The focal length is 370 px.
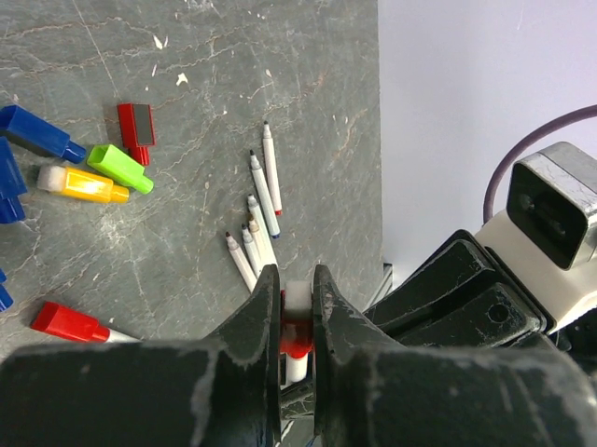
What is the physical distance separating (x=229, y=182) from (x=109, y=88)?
0.372 ft

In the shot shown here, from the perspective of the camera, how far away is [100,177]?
177mm

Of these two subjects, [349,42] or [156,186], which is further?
[349,42]

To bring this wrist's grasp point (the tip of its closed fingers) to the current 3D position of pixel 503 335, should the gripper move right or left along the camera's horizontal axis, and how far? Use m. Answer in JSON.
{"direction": "right", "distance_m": 0.085}

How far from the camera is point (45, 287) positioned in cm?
16.8

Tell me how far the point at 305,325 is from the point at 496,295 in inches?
3.59

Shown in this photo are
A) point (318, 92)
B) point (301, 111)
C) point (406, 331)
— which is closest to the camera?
point (406, 331)

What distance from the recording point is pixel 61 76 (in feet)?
0.554

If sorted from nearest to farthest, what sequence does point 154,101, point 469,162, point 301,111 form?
point 154,101 → point 301,111 → point 469,162

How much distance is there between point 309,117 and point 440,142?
37.3cm

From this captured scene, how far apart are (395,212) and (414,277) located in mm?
598

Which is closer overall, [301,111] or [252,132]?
[252,132]

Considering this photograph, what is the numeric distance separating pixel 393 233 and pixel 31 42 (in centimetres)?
70.4

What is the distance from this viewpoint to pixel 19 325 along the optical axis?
15.9 cm

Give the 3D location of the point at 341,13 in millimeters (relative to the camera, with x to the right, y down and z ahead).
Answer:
(50, -279, 480)

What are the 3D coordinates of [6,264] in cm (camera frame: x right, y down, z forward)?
(-12.7, 1.7, 15.3)

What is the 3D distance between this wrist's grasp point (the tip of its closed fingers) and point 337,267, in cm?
36.7

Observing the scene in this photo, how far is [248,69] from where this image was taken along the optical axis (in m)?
0.300

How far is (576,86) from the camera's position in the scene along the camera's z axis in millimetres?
572

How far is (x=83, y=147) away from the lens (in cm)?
17.2

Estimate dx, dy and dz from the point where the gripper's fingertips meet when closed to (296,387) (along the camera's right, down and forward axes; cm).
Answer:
(-0.1, 5.4, 1.2)

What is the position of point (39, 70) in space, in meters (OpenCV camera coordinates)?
(-0.119, -0.068, 0.161)

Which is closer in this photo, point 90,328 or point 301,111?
point 90,328

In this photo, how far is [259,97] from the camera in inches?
12.53

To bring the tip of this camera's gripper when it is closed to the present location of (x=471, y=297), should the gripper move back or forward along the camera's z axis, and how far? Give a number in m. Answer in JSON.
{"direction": "forward", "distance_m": 0.020}

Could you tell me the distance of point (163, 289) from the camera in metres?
0.232
